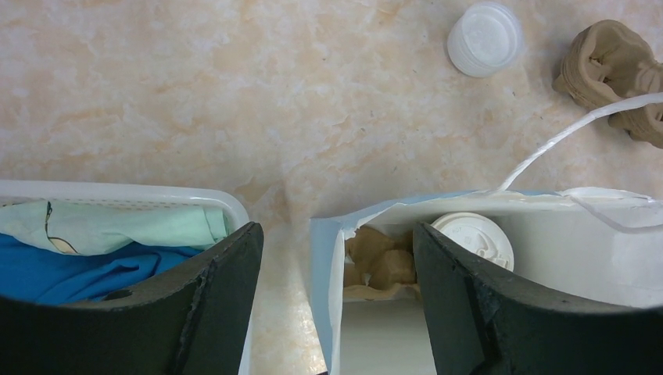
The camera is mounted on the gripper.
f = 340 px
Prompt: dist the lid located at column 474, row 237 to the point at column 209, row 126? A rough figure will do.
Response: 13 in.

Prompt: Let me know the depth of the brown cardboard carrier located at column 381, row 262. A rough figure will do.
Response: 16 in.

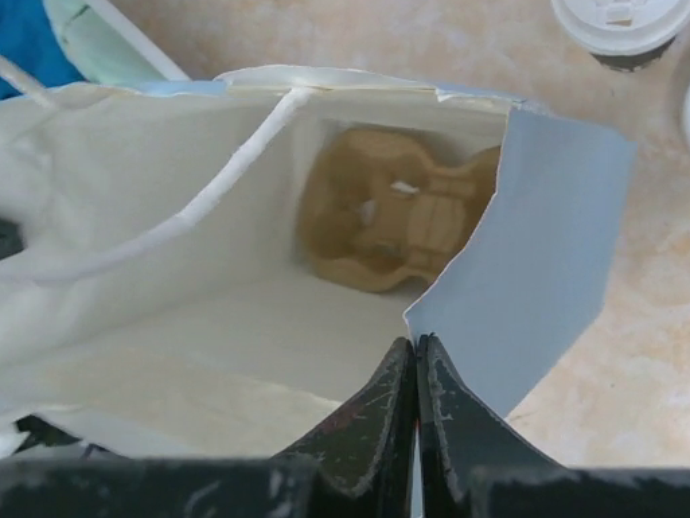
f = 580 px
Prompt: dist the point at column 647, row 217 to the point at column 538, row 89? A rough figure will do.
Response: 5 in.

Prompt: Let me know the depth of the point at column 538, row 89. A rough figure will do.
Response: 18 in.

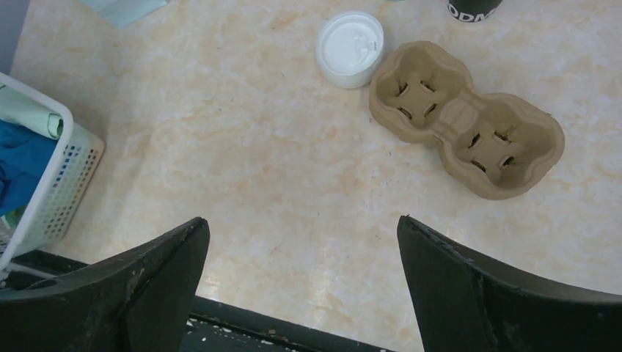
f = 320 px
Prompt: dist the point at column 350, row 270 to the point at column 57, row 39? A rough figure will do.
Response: 28 in.

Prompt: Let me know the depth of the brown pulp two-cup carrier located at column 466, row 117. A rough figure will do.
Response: 14 in.

